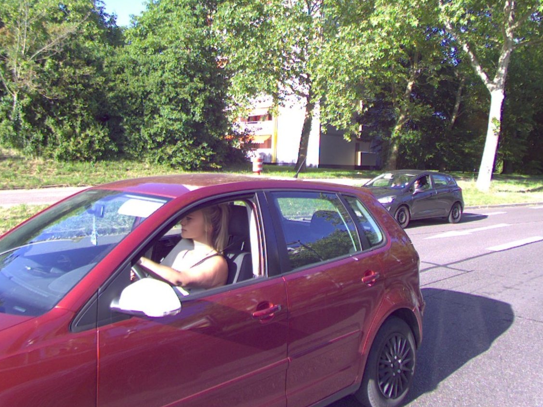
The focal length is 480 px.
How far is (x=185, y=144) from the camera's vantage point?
72.8 ft

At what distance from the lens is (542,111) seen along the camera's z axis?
5114cm

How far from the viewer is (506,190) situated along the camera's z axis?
23.6 meters

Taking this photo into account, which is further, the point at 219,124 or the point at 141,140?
the point at 219,124

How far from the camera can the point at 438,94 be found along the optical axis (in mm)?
41027

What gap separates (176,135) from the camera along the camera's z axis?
21617 mm

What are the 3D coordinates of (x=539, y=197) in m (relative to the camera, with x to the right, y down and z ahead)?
(11.69, -0.33, 22.57)

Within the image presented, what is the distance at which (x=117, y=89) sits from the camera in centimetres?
2101

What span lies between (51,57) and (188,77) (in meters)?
6.34

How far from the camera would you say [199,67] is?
74.1 ft

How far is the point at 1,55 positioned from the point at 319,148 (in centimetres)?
3084

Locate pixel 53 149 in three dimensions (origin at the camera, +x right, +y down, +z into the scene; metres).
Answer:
(-8.94, -2.13, 18.55)

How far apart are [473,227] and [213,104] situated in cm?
1412

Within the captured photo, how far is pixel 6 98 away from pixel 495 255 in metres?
17.7

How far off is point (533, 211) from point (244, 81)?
1196cm

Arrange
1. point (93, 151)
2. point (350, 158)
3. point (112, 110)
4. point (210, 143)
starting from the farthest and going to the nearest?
1. point (350, 158)
2. point (210, 143)
3. point (112, 110)
4. point (93, 151)

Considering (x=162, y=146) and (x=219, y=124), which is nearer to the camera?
(x=162, y=146)

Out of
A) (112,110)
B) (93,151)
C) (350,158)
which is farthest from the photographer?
(350,158)

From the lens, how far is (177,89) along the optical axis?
21724 millimetres

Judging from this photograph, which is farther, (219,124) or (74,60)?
(219,124)

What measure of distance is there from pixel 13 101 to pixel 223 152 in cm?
1043

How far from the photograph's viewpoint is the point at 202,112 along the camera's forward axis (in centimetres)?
2229

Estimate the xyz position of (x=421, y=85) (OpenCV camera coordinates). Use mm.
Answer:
(12660, -9764, 41886)
